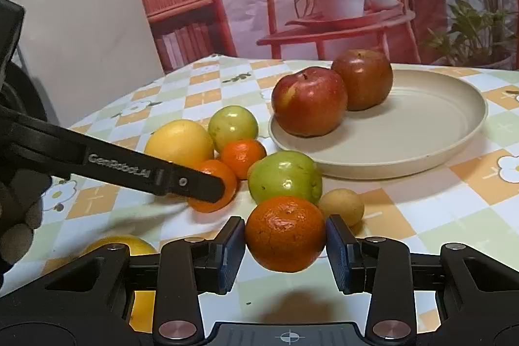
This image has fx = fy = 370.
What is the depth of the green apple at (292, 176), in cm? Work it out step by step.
Actual size ≈ 4.8 cm
Edge pixels: (248, 176), (321, 177)
Size in the image = √((321 - 248)² + (177 - 176)²) = 73 px
Distance = focal length × actual size / size in the image = 370 × 4.8 / 73 = 24.3 cm
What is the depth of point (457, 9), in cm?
96.6
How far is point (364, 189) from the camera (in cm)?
25.5
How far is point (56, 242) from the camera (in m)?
0.26
